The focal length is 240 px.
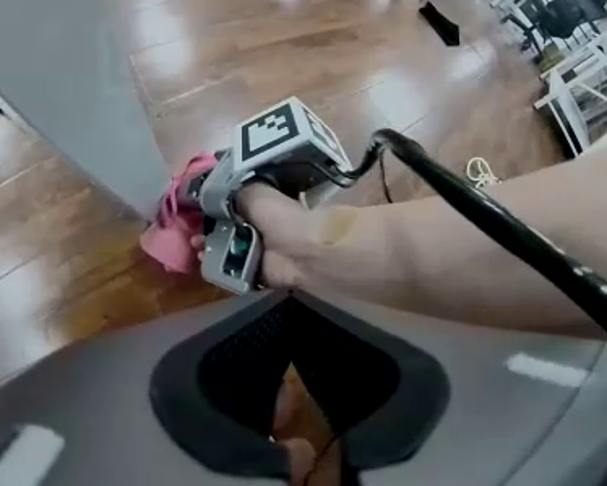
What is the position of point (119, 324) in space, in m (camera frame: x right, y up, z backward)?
(-0.304, -0.156, -0.367)

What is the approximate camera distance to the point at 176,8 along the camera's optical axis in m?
0.416

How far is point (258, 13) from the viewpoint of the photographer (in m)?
0.502

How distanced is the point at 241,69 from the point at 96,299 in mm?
572

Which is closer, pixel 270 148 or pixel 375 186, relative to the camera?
pixel 270 148

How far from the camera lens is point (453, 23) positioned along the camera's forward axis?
87.6 centimetres

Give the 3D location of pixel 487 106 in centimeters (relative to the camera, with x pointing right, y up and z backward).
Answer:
(84.4, 54.7, -85.0)

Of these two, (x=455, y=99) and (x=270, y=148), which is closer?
(x=270, y=148)

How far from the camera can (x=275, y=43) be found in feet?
1.680

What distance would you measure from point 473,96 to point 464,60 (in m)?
0.260

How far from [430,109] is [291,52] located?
496 millimetres

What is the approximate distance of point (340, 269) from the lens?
17.8 cm

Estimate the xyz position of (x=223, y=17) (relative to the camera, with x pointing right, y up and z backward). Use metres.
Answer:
(-0.218, 0.602, -0.463)

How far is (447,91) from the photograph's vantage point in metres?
0.744

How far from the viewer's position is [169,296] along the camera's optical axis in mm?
401

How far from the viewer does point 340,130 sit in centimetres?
54.9

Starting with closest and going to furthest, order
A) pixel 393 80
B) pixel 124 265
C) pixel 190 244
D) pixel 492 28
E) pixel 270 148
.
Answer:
pixel 270 148, pixel 190 244, pixel 124 265, pixel 393 80, pixel 492 28

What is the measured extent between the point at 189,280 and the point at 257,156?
31.8 cm

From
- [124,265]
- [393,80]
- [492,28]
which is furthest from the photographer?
[492,28]

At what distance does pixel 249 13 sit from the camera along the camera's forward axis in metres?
0.491

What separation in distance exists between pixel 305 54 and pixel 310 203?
0.557 metres

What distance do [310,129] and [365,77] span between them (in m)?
0.611

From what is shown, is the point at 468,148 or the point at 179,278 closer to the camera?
the point at 179,278
